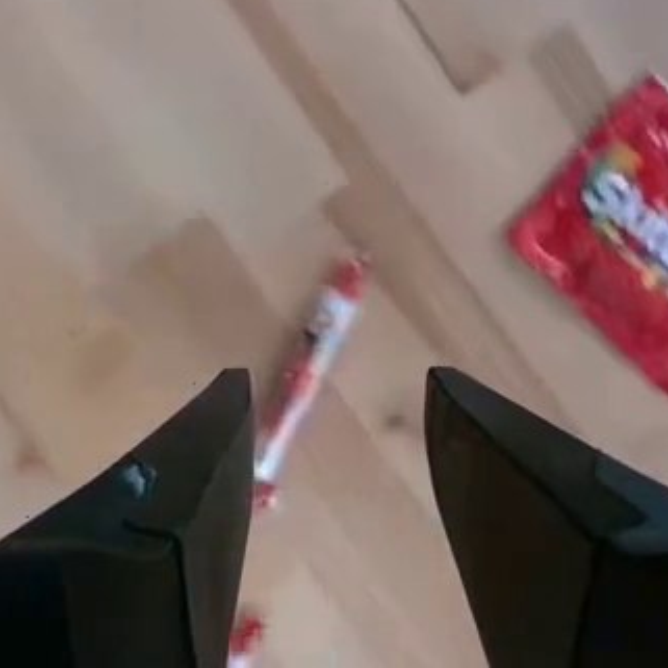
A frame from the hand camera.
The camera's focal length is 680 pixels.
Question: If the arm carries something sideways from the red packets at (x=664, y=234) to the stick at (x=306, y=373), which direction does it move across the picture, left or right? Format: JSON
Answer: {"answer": "left"}

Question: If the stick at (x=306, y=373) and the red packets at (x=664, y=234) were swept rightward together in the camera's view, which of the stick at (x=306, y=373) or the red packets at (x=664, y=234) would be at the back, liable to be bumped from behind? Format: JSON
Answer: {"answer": "the stick"}

